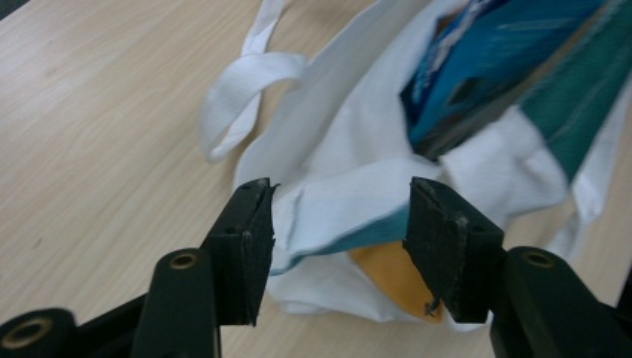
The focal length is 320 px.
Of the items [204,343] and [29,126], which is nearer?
[204,343]

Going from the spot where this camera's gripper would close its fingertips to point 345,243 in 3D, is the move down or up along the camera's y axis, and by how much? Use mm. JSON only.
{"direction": "down", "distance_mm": 28}

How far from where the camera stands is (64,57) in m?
0.311

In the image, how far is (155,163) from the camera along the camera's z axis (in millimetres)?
279

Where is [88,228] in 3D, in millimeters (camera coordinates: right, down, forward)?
(-182, 40, 257)

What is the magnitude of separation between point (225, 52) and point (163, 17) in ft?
0.270

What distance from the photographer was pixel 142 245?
0.255 meters

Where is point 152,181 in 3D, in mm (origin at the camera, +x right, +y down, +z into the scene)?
(-138, 2, 273)

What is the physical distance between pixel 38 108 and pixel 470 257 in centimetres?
37.0

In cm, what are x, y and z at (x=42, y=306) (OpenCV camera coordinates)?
(-20.2, 9.4, 23.7)

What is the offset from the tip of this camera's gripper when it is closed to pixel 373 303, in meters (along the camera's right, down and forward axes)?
(0.029, 0.076, 0.103)

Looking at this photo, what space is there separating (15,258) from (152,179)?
11.4cm

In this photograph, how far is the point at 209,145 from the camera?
20.5 cm

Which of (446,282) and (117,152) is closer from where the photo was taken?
(446,282)

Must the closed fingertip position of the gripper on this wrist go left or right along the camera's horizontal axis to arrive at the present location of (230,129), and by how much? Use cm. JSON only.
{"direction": "left", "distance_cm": 8.5}

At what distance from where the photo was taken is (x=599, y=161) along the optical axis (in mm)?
193

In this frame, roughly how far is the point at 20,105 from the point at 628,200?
55.6cm

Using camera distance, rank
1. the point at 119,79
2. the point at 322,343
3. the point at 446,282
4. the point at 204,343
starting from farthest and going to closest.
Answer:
the point at 119,79, the point at 322,343, the point at 446,282, the point at 204,343

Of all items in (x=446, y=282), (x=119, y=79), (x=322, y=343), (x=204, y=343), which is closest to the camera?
(x=204, y=343)

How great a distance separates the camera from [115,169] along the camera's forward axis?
0.275 meters

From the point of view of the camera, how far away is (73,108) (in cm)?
29.3

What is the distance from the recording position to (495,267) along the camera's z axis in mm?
73

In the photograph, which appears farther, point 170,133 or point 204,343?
point 170,133

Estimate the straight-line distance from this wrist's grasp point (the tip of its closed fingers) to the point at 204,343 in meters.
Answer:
0.071

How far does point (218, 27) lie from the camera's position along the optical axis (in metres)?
0.333

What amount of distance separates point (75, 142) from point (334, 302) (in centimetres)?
25.9

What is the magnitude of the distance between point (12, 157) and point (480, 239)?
360 mm
